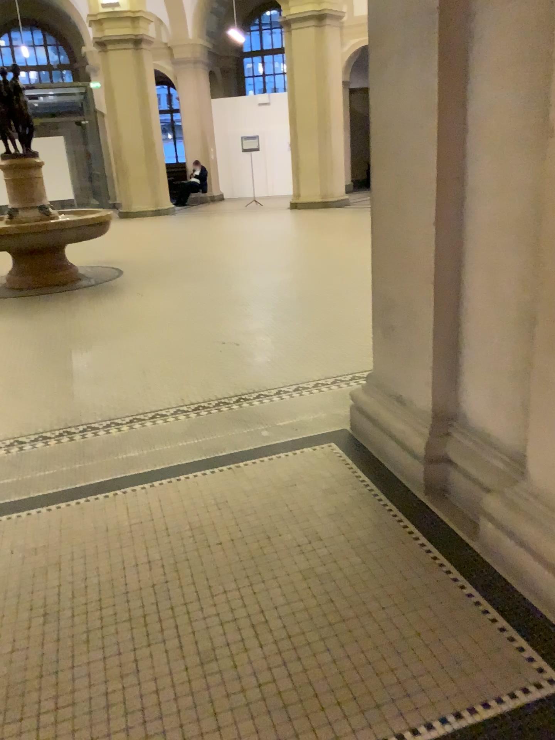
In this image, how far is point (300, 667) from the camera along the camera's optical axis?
1.69 metres

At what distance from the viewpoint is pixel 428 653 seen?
5.63 feet

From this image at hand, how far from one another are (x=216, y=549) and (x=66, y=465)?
3.57 ft

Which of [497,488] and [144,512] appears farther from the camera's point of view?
[144,512]

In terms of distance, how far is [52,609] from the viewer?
1993mm

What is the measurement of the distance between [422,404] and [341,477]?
1.57ft

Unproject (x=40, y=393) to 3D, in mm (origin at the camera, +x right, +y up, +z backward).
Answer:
(-1517, -201, -3936)

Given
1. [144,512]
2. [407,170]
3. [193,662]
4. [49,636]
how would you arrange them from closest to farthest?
[193,662]
[49,636]
[407,170]
[144,512]

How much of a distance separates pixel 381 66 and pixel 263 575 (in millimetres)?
1975

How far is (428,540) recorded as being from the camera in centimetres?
219

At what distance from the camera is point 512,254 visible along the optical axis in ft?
6.58

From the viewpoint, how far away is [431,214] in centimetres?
226

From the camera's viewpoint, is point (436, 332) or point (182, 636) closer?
point (182, 636)

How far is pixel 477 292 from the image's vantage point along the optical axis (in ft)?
7.34

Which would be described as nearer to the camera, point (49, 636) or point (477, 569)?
point (49, 636)

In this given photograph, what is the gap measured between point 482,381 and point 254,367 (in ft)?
6.79

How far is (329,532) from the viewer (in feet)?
7.52

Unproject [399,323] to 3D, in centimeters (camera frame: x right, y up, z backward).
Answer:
(52, 16, -262)

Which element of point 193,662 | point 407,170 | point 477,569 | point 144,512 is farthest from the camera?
point 144,512

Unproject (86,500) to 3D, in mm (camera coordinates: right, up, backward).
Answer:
(-819, -597, -2643)

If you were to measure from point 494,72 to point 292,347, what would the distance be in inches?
106

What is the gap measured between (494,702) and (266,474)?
140cm

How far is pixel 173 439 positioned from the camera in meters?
3.17
